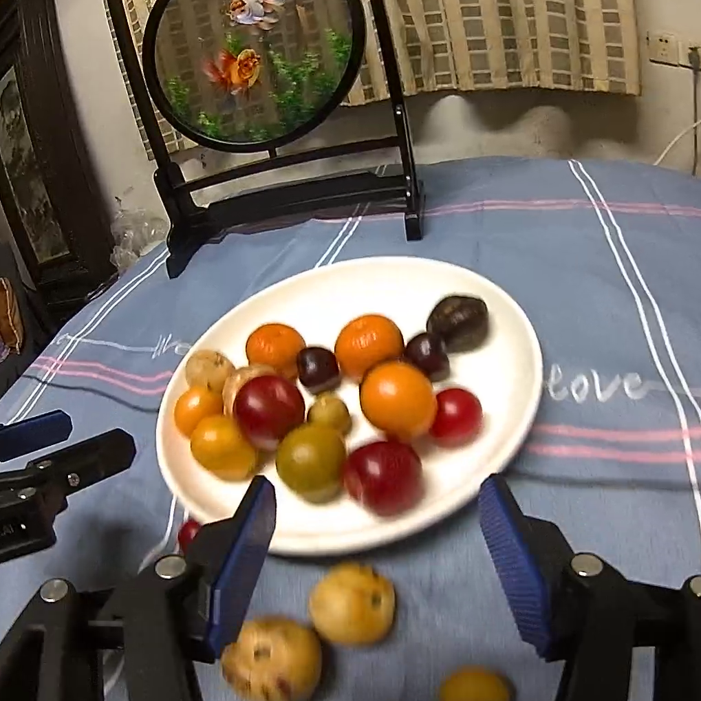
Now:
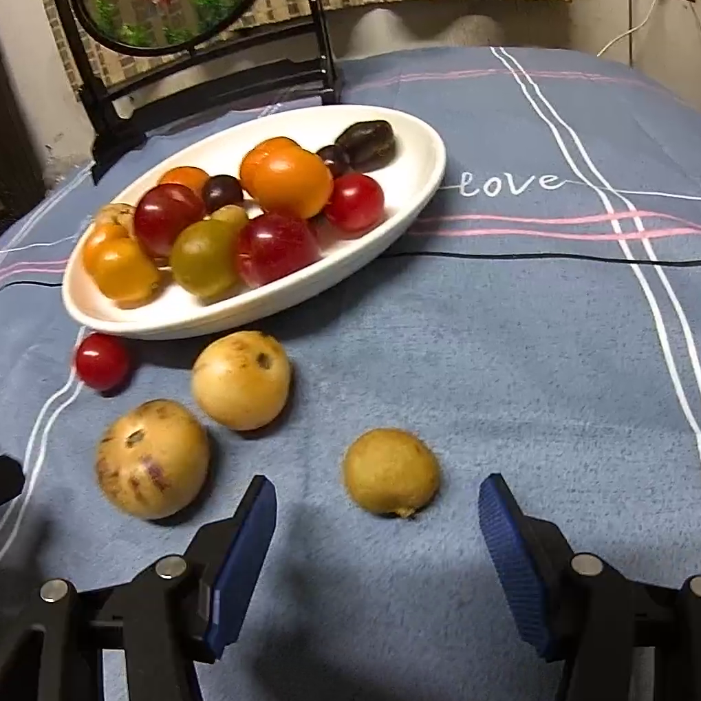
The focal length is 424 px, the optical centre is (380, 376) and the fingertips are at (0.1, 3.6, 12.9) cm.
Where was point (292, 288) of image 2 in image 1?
[401, 534]
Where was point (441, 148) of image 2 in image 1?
[537, 349]
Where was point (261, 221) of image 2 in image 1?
[370, 452]
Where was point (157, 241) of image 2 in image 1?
[258, 433]
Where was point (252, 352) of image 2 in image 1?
[367, 596]
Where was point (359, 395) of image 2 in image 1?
[452, 625]
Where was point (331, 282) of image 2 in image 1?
[434, 520]
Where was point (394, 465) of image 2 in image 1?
[481, 699]
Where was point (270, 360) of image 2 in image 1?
[380, 599]
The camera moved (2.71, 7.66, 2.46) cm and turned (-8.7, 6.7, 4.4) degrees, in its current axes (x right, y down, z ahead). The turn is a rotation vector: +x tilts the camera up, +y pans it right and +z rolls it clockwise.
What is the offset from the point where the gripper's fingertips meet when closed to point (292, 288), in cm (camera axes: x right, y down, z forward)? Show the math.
In image 1: (401, 534)
Lens distortion: small
Without the rotation = (401, 534) rotated by (8.7, -6.7, -4.4) degrees = (361, 464)
Disparity in y = 464 - 288 = 176 px
Pixels from centre = 464 - 376 = 88 px
Depth = (focal length × move down - pixels from centre × move ahead) / disparity = (424 × 7.66 - 88 × 2.46) / 176 = (3247.84 - 216.48) / 176 = 3031.36 / 176 = 17.2 cm
Right of the camera ≈ -3.7 cm
Down from the camera ≈ -3.7 cm
Offset = (right, down, depth) - fingertips = (-3.7, -3.7, 17.2) - (0.1, 3.6, 12.9) = (-3.8, -7.3, 4.3) cm
Would the fingertips close on that exact spot? no
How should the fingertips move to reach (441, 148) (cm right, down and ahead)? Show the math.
In image 1: (537, 349)
Lens distortion: too large to triangulate
Depth ≈ 21.3 cm
Right of the camera ≈ 3.5 cm
Down from the camera ≈ -12.9 cm
Offset = (right, down, depth) - fingertips = (3.5, -12.9, 21.3) - (0.1, 3.6, 12.9) = (3.4, -16.5, 8.4) cm
Would the fingertips close on that exact spot? no
